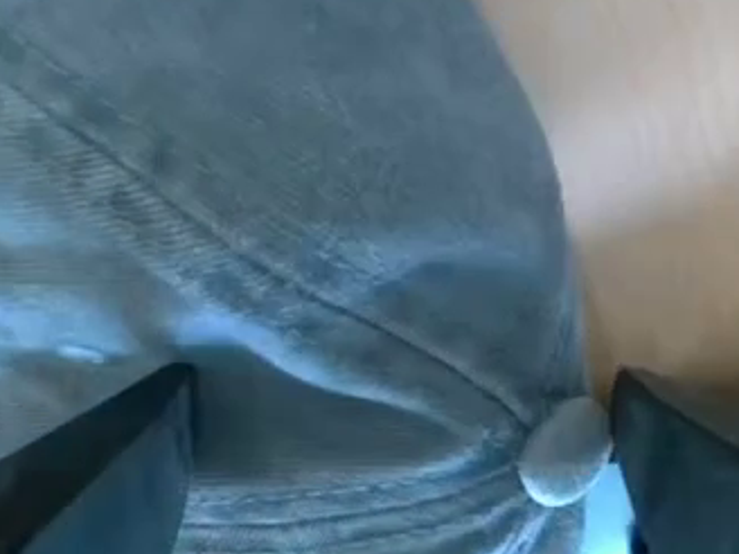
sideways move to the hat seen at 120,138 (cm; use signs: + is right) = -4.0
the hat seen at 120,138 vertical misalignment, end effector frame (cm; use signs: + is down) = -4.1
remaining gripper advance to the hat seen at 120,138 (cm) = 0.7
